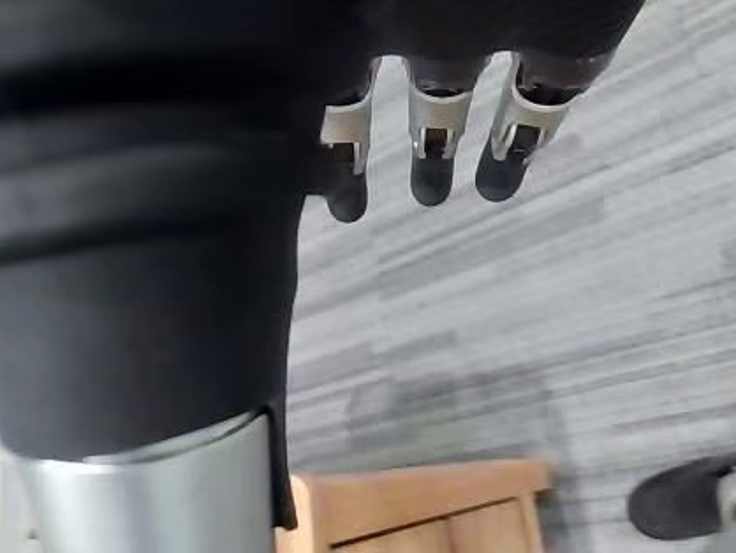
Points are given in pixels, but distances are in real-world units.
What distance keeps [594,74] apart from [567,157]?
0.640 meters

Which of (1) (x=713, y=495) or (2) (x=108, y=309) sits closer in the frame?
(2) (x=108, y=309)

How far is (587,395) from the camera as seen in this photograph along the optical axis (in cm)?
60.8

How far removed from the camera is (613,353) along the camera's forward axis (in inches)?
23.87

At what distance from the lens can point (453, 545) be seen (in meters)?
0.475

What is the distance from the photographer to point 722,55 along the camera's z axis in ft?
2.072

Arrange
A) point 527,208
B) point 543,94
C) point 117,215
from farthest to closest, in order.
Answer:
1. point 527,208
2. point 543,94
3. point 117,215

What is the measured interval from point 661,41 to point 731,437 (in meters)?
0.470

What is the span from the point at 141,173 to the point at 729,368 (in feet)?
2.095

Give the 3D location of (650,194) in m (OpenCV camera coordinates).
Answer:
(0.329, -0.094, 0.633)

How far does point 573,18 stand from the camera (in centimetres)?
8.2

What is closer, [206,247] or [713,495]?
[206,247]

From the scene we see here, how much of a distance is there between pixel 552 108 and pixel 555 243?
1.905 feet

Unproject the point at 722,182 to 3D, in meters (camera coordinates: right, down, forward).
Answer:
(0.388, -0.102, 0.596)

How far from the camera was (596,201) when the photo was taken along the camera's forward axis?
665 mm

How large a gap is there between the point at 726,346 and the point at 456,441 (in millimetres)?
319

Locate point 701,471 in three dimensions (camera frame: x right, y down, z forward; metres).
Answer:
(0.329, 0.192, 0.513)

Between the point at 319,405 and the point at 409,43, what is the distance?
0.774m

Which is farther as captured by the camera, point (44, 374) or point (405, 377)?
point (405, 377)

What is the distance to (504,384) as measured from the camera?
0.663 metres

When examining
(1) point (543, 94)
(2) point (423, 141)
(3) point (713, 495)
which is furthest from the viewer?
(3) point (713, 495)

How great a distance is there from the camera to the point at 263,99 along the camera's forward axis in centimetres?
5.2

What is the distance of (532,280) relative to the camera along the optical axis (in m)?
0.681
